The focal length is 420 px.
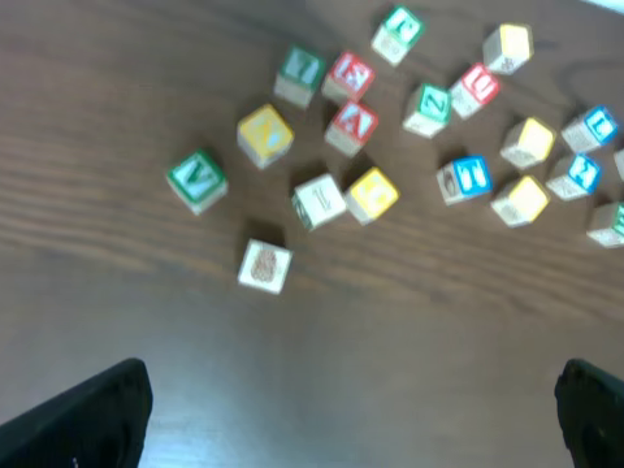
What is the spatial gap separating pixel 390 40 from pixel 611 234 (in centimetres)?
27.6

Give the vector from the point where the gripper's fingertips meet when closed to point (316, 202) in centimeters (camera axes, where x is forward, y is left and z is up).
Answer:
(22.3, 0.4, 5.8)

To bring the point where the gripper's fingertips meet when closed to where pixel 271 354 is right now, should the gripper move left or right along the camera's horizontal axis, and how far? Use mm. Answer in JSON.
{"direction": "left", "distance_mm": 38}

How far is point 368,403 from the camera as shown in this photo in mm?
333

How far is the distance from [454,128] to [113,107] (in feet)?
0.940

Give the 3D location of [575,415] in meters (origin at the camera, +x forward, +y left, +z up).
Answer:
(0.086, -0.057, -0.040)

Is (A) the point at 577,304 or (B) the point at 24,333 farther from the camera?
(A) the point at 577,304

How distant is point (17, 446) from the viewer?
0.211ft

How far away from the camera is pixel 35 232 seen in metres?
0.308

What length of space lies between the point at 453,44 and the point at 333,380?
1.078 ft

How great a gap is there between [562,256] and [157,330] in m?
0.363

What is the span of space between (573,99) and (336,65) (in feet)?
0.880

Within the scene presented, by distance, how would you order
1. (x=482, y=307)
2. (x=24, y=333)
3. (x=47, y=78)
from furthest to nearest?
(x=482, y=307)
(x=47, y=78)
(x=24, y=333)

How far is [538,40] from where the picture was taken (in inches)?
16.50

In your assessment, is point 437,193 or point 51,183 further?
point 437,193

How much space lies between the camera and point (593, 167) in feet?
1.222

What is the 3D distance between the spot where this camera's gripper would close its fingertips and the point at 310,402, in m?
0.250

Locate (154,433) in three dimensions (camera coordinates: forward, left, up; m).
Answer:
(0.303, 0.109, -0.139)

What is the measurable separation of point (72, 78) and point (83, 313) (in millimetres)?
173

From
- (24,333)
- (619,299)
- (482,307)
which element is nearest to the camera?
(24,333)

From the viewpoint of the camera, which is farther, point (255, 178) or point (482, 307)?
point (482, 307)

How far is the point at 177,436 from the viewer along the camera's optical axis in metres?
0.305

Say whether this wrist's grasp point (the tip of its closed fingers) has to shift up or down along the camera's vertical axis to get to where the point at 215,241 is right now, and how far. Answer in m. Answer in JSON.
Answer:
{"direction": "up", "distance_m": 0.028}

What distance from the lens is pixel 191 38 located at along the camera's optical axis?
34.9cm

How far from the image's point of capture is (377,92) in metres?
0.374

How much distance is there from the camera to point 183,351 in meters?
0.314

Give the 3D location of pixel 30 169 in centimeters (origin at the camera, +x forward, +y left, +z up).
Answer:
(31.3, 19.7, 4.5)
